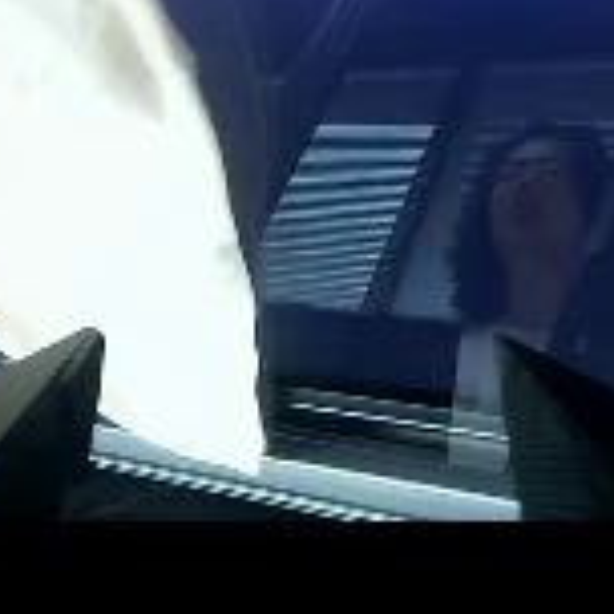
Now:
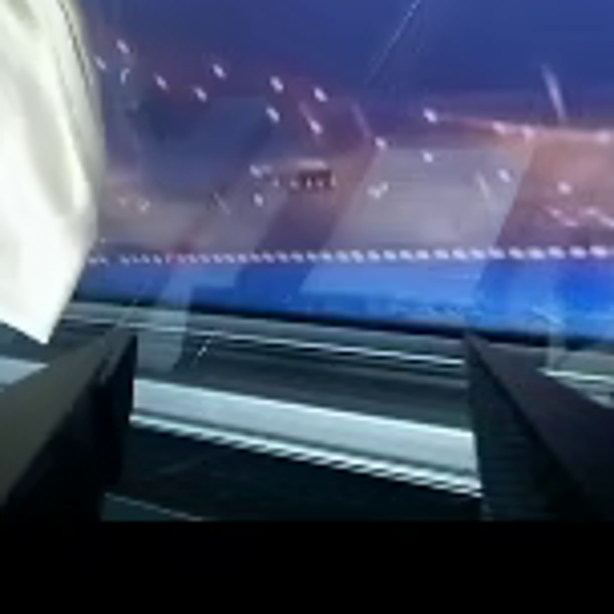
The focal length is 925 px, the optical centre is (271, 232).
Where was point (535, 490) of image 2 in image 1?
on the gripper
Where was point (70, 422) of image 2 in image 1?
on the gripper
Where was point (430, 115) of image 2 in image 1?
moved
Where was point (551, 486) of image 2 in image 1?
on the gripper
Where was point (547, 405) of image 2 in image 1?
on the gripper
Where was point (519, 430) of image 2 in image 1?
on the gripper
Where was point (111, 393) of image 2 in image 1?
on the gripper
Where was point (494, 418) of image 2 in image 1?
on the gripper
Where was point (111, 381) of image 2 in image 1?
on the gripper
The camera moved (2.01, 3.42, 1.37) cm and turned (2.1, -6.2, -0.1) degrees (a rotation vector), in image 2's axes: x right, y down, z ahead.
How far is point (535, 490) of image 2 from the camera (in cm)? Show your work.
Match in image 1: it moves with the camera, so can't triangulate
Depth by eye ≈ 13.0 cm
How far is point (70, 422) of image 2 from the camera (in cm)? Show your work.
Match in image 1: it moves with the camera, so can't triangulate
Depth by eye ≈ 13.3 cm
